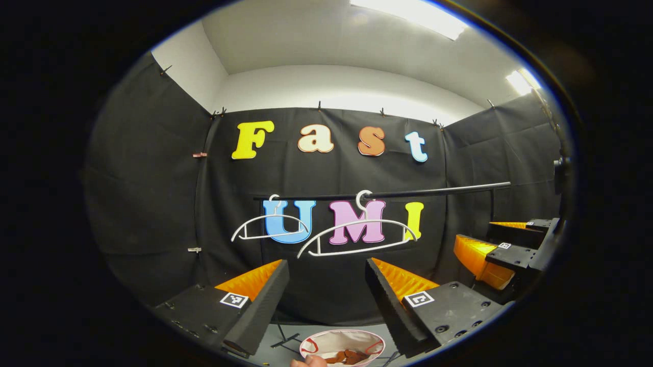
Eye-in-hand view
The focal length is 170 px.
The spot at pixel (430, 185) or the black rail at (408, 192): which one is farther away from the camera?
spot at pixel (430, 185)
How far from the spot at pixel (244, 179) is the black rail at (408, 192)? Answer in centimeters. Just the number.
93.4
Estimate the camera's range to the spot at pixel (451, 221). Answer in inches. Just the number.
37.9
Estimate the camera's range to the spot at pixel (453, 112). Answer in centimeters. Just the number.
147.1
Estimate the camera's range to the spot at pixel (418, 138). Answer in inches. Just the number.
43.8
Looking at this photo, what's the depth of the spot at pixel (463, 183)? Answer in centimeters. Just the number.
90.4
